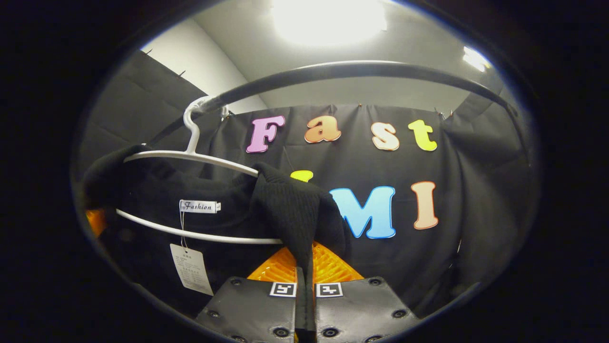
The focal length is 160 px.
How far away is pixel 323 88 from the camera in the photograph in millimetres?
1917

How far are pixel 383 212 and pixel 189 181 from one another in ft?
2.525

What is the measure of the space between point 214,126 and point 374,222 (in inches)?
55.06

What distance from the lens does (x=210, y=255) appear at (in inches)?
5.28

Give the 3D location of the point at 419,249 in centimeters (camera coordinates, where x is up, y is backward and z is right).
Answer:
(-44.5, -53.9, 60.1)

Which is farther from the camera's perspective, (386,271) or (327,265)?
(386,271)

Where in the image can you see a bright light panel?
(328,19)

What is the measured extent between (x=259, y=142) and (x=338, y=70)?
0.959m

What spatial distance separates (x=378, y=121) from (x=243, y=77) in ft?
6.889

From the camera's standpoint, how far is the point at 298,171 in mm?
846

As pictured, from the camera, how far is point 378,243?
622 millimetres

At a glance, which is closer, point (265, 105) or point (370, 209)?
point (370, 209)

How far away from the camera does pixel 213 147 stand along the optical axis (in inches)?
39.82

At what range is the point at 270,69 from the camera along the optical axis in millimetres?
1554

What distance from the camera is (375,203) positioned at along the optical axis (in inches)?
27.17

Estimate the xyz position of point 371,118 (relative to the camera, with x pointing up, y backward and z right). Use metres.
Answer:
(0.426, -0.880, 0.442)

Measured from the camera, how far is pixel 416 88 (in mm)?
1497

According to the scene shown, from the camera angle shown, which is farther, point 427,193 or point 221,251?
point 427,193
